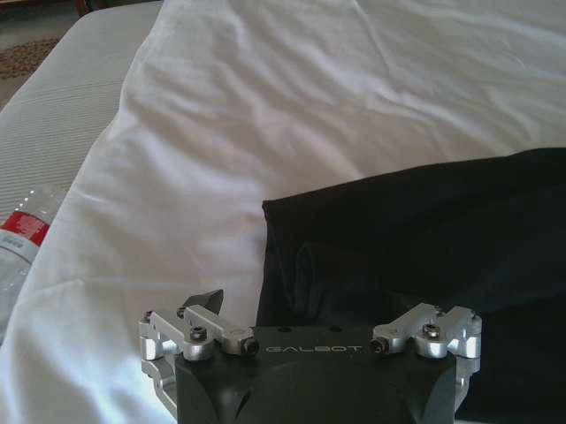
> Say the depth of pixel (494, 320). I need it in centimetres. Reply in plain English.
In this image, the depth of pixel (494, 320) is roughly 21.7 cm.
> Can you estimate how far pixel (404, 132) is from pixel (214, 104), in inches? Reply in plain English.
The distance of pixel (214, 104) from pixel (404, 132) is about 9.0 in.
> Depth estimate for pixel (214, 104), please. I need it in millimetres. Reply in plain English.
Along the camera's viewing axis, pixel (214, 104) is 429 mm out.
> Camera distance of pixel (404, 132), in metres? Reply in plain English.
The estimated depth of pixel (404, 132) from the camera is 0.369 m.
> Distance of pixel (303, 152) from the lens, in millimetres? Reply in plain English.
Measured from the camera, pixel (303, 152) is 358 mm away.
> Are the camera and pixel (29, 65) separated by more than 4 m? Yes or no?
No.
